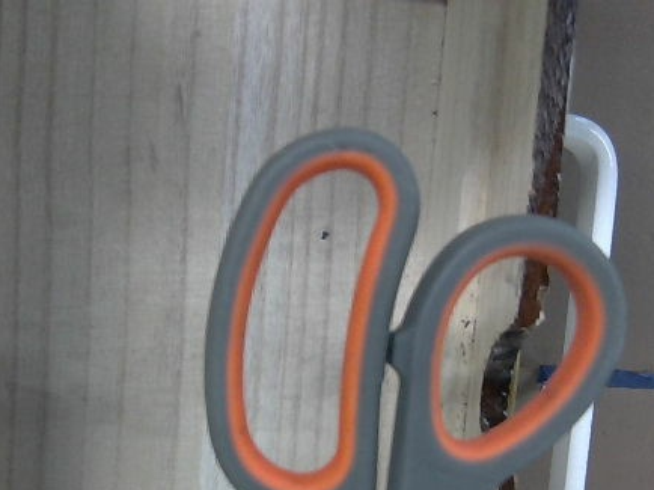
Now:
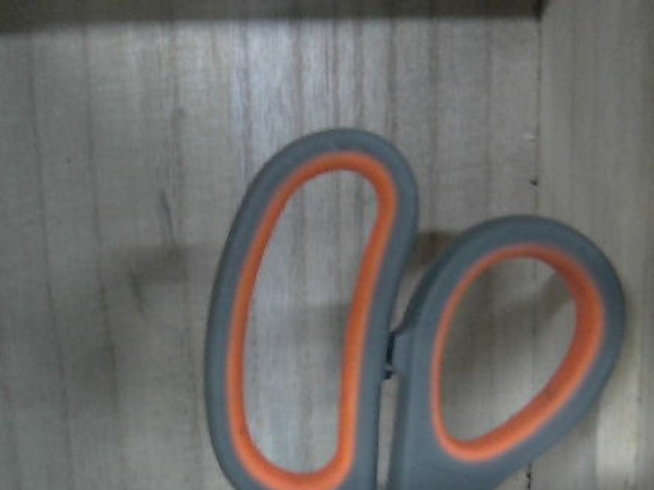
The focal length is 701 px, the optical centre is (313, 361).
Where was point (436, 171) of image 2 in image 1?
[369, 96]
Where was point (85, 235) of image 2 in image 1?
[120, 109]
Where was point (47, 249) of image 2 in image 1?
[92, 115]
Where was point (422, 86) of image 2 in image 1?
[364, 37]
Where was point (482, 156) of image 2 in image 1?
[401, 90]
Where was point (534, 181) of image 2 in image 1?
[435, 112]
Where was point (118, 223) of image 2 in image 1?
[145, 104]
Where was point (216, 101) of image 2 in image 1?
[223, 28]
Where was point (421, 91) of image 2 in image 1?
[363, 40]
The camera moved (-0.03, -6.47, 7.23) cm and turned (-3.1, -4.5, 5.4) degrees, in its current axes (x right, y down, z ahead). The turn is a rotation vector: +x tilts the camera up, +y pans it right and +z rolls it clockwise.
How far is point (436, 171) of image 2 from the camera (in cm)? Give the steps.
Same point in image 1: (369, 96)
Lens distortion: small
With the camera's turn undone = (369, 96) rotated by (3.1, 4.5, -5.4) degrees = (399, 42)
Disparity in y = 42 - 171 = -129 px
Pixels from centre = 42 - 361 = -319 px
Depth = (focal length * move down - pixels from centre * move ahead) / disparity = (701 * (-6.47) - (-319) * 7.23) / (-129) = (-4535.47 - (-2306.37)) / (-129) = -2229.1 / (-129) = 17.3 cm
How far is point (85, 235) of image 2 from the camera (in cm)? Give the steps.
Same point in image 1: (120, 109)
Lens distortion: small
With the camera's turn undone = (120, 109) rotated by (3.1, 4.5, -5.4) degrees = (150, 88)
Disparity in y = 88 - 235 = -147 px
Pixels from centre = 88 - 361 = -273 px
Depth = (focal length * move down - pixels from centre * move ahead) / disparity = (701 * (-6.47) - (-273) * 7.23) / (-147) = (-4535.47 - (-1973.79)) / (-147) = -2561.68 / (-147) = 17.4 cm
